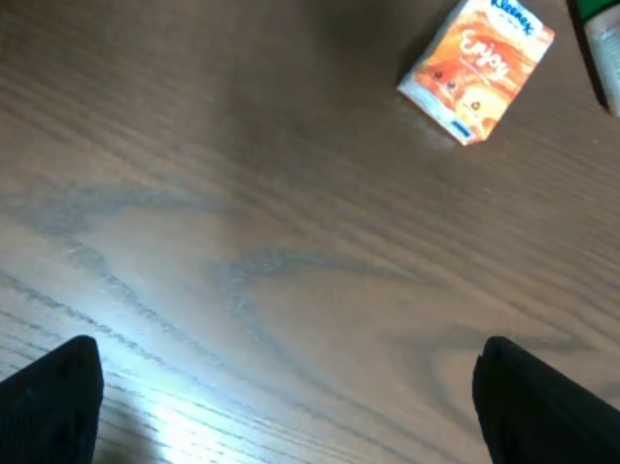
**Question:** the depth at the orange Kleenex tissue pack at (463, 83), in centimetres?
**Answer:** 25.6 cm

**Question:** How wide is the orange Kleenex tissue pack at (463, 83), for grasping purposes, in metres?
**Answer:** 0.052 m

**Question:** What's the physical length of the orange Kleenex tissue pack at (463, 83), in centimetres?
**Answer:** 7.5 cm

